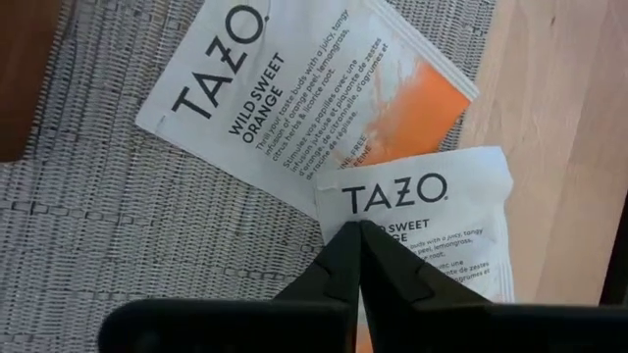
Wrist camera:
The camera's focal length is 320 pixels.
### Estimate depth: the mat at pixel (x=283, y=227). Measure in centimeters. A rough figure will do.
8 centimeters.

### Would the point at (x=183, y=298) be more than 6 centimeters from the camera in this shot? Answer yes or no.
Yes.

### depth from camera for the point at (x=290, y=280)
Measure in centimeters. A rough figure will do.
8 centimeters.

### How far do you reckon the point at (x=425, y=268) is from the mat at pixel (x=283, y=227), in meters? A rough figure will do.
0.03 meters.

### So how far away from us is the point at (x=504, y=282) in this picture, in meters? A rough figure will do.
0.10 meters.

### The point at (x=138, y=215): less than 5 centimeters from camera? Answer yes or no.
No.

